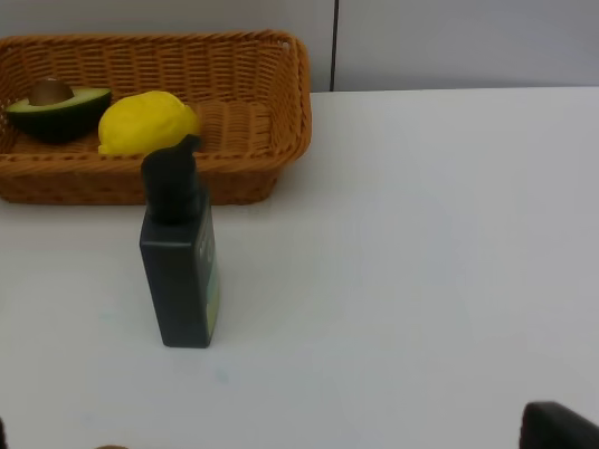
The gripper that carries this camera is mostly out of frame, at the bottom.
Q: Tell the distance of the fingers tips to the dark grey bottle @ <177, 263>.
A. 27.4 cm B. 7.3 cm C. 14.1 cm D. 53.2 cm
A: A
